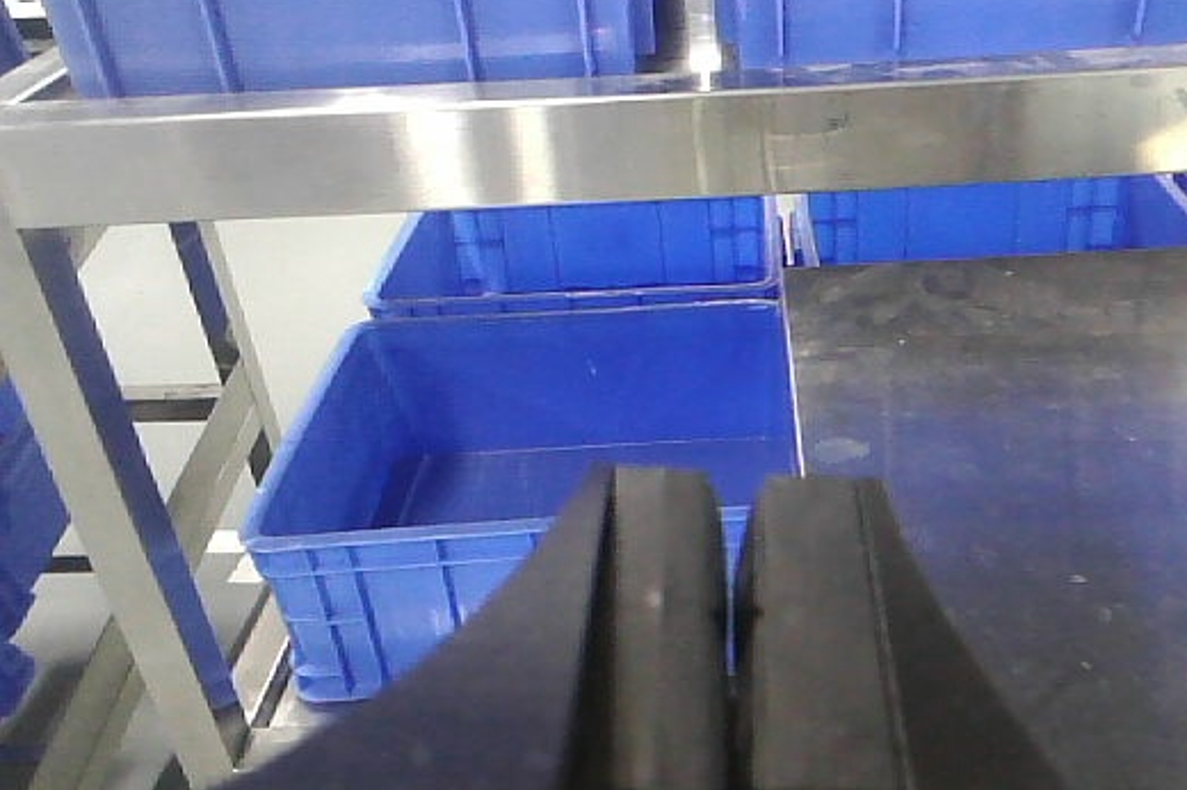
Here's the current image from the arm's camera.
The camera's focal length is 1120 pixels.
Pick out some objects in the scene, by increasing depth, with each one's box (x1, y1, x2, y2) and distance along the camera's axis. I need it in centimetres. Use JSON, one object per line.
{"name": "blue plastic bin", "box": [244, 304, 797, 701], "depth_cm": 117.6}
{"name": "blue plastic bin", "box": [810, 178, 1128, 265], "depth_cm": 137.8}
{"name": "blue plastic bin", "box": [368, 199, 781, 317], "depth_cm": 145.7}

